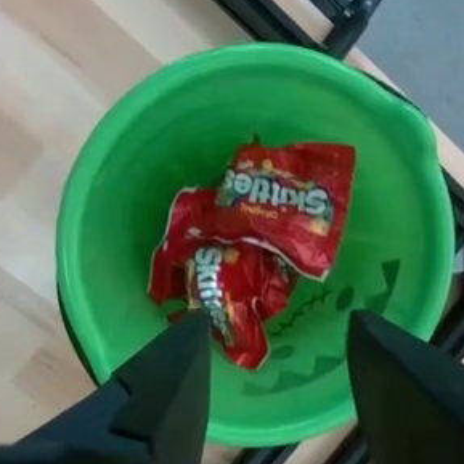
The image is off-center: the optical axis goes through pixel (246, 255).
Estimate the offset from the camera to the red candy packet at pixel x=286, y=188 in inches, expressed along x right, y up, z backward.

(0.9, 1.2, -10.4)

